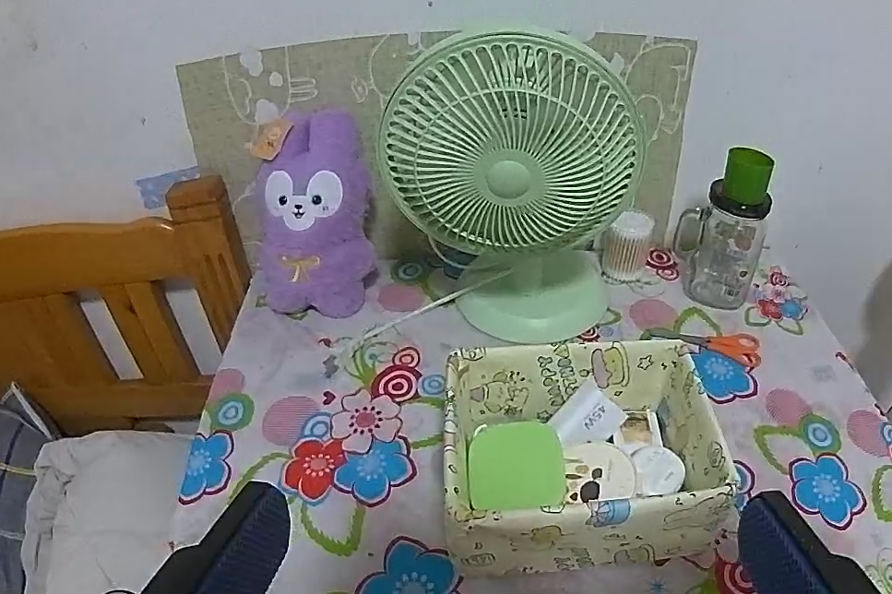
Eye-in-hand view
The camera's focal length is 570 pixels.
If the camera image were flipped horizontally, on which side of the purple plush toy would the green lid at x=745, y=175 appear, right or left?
Left.
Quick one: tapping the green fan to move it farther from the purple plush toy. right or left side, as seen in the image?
Left.
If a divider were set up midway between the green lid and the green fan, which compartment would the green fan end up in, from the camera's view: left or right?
Left.
